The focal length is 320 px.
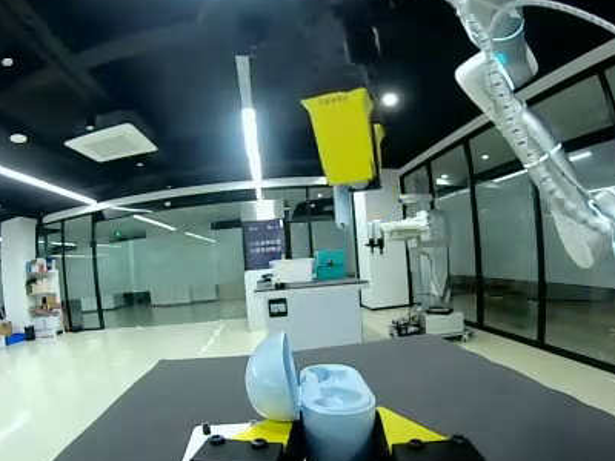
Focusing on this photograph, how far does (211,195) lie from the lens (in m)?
5.050

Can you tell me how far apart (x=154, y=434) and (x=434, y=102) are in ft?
11.830

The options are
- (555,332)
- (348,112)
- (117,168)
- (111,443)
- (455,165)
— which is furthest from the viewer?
(117,168)

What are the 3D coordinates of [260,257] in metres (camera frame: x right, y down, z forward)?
(-0.607, 0.336, 4.157)

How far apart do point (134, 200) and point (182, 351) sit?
2989mm

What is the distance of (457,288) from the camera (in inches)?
139.95

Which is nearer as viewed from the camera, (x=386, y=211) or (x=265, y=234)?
(x=265, y=234)

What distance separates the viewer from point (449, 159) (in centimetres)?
377.6

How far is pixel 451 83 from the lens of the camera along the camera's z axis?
9.090ft

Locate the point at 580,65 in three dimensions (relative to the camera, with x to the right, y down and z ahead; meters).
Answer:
(1.900, -1.380, 1.527)

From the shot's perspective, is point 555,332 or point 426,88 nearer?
point 555,332

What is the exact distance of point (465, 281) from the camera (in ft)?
11.248

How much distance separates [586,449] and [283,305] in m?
2.397

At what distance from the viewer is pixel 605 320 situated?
5.243 feet

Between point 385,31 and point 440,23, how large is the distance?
0.435 meters

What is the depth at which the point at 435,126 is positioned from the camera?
3.648 metres

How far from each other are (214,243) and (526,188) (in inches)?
166.74

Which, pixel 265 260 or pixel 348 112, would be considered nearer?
pixel 348 112

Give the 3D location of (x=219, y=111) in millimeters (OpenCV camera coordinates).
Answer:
(-970, -1313, 3276)

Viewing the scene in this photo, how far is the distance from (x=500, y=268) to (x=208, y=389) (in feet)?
10.555

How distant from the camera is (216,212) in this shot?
4.996 metres

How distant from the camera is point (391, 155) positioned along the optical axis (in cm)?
453.1

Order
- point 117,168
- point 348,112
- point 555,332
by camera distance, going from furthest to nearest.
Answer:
point 117,168 > point 555,332 > point 348,112
